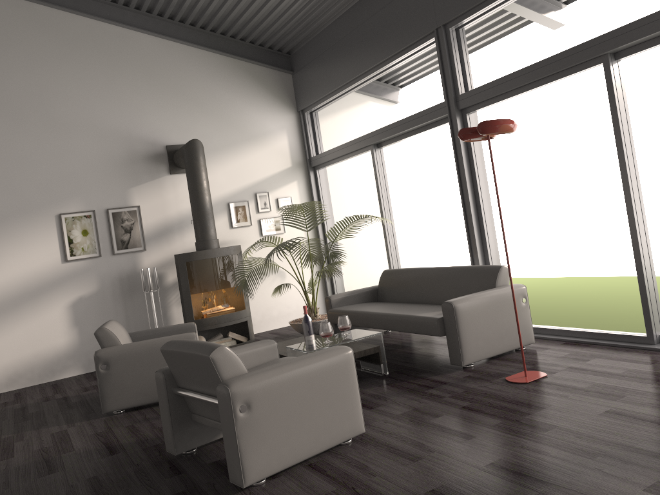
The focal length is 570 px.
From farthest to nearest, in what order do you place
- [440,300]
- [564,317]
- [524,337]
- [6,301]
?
[6,301]
[564,317]
[440,300]
[524,337]

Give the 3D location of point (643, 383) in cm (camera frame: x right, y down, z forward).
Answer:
(192, 97, 350)

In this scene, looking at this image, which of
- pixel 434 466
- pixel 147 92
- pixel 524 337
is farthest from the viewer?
pixel 147 92

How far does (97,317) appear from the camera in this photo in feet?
22.7

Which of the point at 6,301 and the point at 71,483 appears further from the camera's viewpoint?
the point at 6,301

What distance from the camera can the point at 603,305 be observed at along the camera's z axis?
242 inches

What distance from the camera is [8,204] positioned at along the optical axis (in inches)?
258

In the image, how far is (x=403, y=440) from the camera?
316 cm

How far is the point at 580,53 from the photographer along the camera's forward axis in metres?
4.42

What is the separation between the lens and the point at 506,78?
5079 mm

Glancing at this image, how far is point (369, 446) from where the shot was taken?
3.16 meters

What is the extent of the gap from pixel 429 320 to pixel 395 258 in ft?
8.35

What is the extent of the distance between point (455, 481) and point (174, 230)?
5.63m

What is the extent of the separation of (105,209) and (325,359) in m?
4.87

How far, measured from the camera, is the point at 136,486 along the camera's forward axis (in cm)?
309

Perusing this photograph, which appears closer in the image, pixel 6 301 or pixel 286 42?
pixel 6 301

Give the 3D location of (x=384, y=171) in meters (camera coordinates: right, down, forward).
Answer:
(0.68, -0.68, 7.13)

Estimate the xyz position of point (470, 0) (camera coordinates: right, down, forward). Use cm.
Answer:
(129, -207, 527)

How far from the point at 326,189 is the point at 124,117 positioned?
9.74 feet

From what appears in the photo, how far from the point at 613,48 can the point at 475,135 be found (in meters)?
1.27

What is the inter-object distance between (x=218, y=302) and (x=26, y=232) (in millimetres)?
2346

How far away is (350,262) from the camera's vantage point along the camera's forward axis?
871cm

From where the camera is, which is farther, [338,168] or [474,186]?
[338,168]
